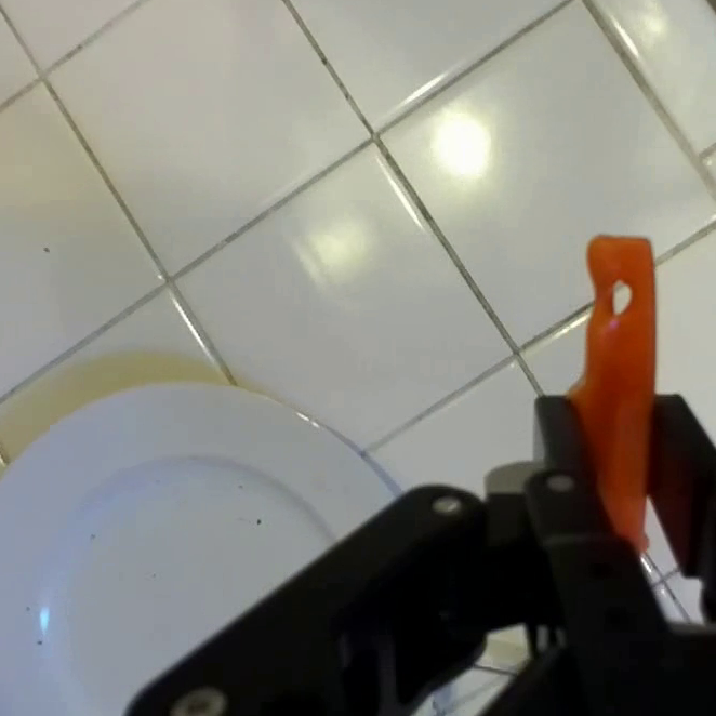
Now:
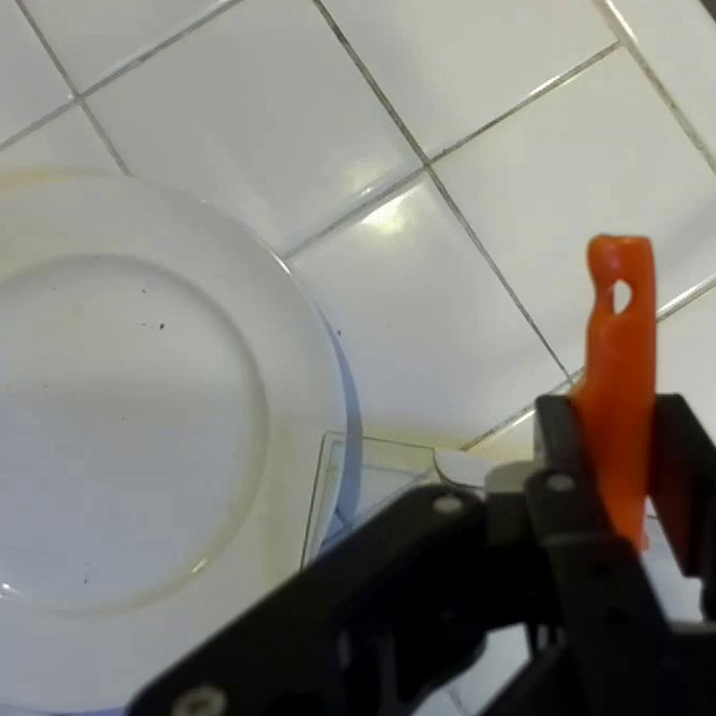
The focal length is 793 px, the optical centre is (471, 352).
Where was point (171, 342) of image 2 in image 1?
[267, 538]
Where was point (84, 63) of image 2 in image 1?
[175, 247]
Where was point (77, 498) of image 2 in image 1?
hidden
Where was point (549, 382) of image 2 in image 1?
hidden
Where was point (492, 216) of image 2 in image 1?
hidden
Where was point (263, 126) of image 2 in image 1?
[349, 310]
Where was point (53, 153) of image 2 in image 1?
[148, 337]
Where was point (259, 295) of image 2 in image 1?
[349, 503]
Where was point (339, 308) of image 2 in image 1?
hidden
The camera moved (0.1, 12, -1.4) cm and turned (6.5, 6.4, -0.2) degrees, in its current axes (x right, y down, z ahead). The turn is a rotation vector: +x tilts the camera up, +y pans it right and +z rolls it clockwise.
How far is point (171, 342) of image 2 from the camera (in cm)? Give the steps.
Match in image 1: (267, 538)
Lens distortion: small
With the camera's turn undone = (267, 538) rotated by (-6.5, -6.4, 0.2) degrees = (159, 644)
Parallax in y = 644 - 342 = 302 px
Pixels from centre = 644 - 352 = 292 px
Depth = (focal length * move down - pixels from centre * move ahead) / parallax = (793 * 12 - 292 * (-1.4)) / 302 = (9516 - (-408.8)) / 302 = 9924.8 / 302 = 32.9 cm
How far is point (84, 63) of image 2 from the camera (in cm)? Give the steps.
Match in image 1: (175, 247)
Lens distortion: small
With the camera's turn undone = (175, 247) rotated by (-6.5, -6.4, 0.2) degrees = (73, 333)
Parallax in y = 333 - 63 = 270 px
Pixels from centre = 333 - 352 = -19 px
Depth = (focal length * move down - pixels from centre * move ahead) / parallax = (793 * 12 - (-19) * (-1.4)) / 270 = (9516 - 26.6) / 270 = 9489.4 / 270 = 35.1 cm
